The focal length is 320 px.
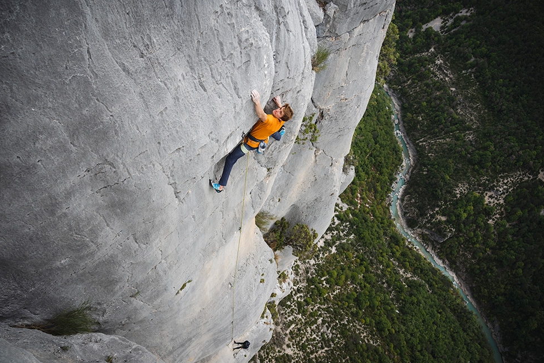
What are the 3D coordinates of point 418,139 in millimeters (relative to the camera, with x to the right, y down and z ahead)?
(16236, -4594, 35697)

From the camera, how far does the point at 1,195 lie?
411 cm

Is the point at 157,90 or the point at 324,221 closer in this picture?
the point at 157,90

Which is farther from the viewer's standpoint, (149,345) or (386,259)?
(386,259)

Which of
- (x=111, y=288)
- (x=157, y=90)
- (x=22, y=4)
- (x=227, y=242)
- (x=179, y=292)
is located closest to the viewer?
(x=22, y=4)

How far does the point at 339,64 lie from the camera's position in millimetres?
10519

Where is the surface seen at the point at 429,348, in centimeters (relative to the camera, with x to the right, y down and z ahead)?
(1111, 1181, 2272)

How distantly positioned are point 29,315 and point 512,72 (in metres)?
44.1

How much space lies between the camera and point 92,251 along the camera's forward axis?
5313 mm

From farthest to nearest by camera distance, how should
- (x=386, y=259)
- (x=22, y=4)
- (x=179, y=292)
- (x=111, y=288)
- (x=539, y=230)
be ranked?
(x=539, y=230) > (x=386, y=259) > (x=179, y=292) > (x=111, y=288) > (x=22, y=4)

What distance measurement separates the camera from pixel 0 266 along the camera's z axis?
456 cm

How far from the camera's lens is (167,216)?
6070 millimetres

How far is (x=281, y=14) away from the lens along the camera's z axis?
660 centimetres

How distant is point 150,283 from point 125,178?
8.74ft

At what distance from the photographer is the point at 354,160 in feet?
62.2

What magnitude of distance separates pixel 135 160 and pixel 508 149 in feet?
121

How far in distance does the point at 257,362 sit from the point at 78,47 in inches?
684

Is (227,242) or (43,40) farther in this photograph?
(227,242)

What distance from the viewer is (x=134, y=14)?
14.4ft

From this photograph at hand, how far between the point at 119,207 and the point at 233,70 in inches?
122

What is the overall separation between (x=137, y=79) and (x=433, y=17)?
45335 millimetres

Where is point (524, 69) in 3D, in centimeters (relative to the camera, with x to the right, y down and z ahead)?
(2686, -1189, 3448)

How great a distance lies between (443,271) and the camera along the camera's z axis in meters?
31.0
